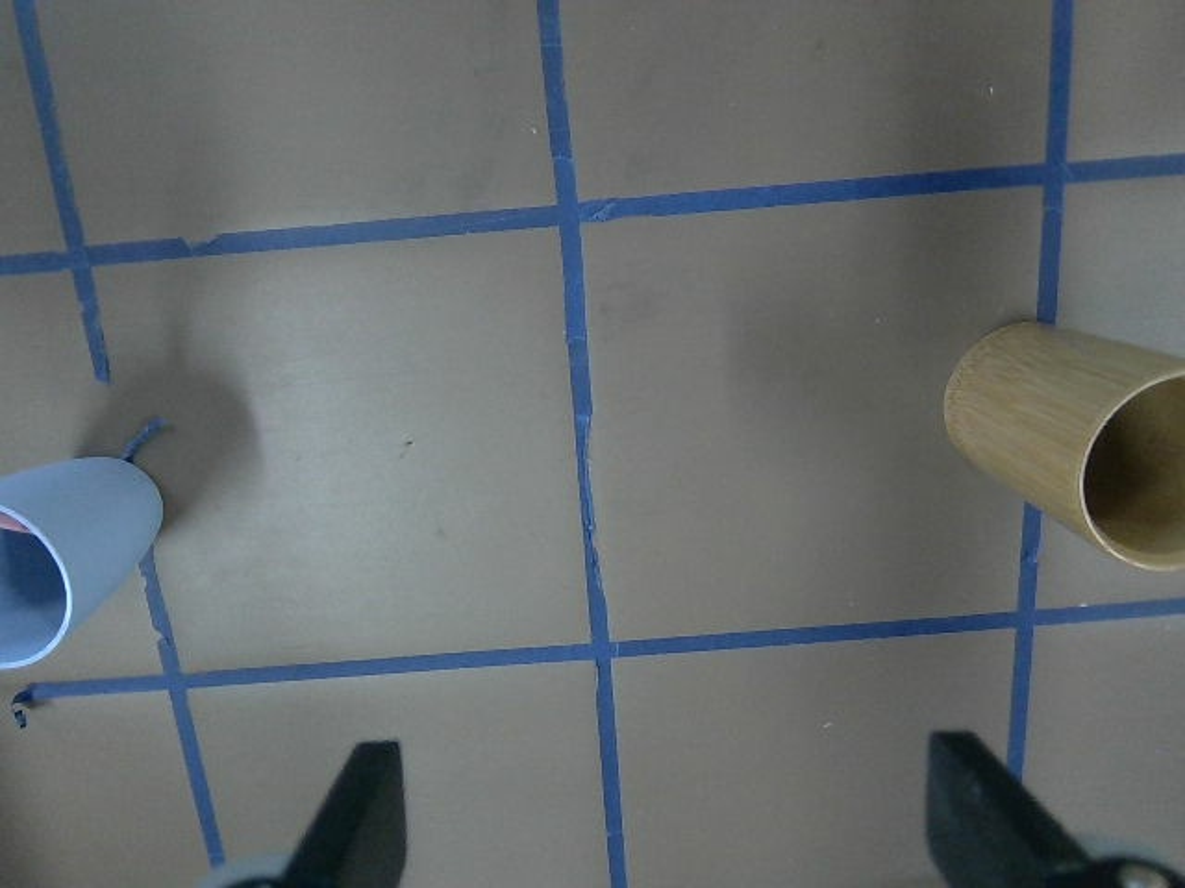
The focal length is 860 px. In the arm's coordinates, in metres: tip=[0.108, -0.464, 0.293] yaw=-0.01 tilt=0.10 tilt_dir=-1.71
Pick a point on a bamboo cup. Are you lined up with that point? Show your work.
Bamboo cup: pixel (1067, 415)
Going straight down, the gripper lands at: (626, 437)
Error right in the image: about 0.171 m
Error up in the image: about 0.027 m
Image right, in the arm's axes = (cos(yaw), sin(yaw)) = (cos(-0.01), sin(-0.01)) = (1.000, -0.010)
Image up, in the arm's axes = (-sin(yaw), cos(yaw)) = (0.010, 1.000)
Move = error right * image right + error up * image up = 0.171 * (1.000, -0.010) + 0.027 * (0.010, 1.000) = (0.171, 0.025) m
New position = tip + move = (0.108, -0.464) + (0.171, 0.025) = (0.279, -0.439) m
Length of the move = sqrt(0.171^2 + 0.025^2) = 0.173 m
Lined up (within 0.02 m)? 0.173 >= 0.02, so no
